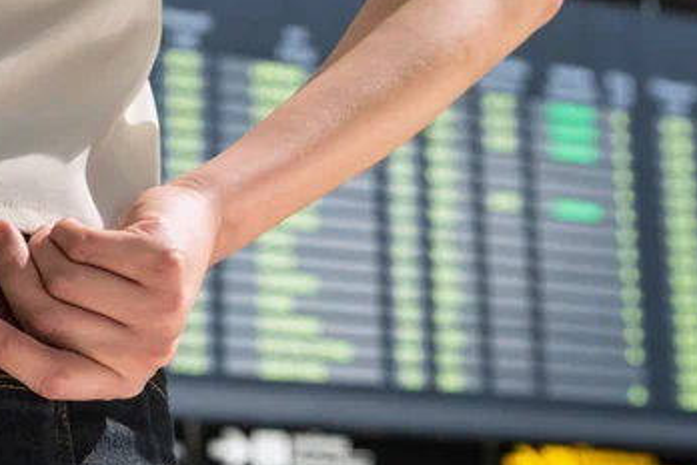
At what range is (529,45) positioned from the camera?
510cm

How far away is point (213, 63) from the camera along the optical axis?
15.2 feet

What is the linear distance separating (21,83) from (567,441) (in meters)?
4.44

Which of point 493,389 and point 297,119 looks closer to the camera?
point 297,119

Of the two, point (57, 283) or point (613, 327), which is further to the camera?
point (613, 327)

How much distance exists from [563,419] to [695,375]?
46cm

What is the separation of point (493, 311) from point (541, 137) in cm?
56

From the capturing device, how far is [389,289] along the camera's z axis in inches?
187

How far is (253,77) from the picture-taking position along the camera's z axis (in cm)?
466

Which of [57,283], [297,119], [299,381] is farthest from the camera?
[299,381]

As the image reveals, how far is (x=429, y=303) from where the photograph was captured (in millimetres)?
4810

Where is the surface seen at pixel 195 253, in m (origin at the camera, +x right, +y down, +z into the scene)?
(-0.05, 0.01, 0.59)

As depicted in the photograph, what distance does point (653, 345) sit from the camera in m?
5.03

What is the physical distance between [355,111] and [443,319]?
4143 mm

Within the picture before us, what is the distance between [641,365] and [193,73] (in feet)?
5.25

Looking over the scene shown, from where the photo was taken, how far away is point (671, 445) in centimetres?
505

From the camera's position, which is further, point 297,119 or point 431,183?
point 431,183

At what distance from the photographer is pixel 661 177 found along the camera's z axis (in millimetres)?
5181

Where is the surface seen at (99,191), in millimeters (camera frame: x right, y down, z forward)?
(-101, -17, 670)

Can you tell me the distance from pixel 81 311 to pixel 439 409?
4.19 m

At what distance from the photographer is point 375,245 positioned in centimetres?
475

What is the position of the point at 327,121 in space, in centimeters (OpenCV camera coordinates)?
(-1, -5, 69)

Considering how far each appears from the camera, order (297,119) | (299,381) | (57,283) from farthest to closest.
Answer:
1. (299,381)
2. (297,119)
3. (57,283)
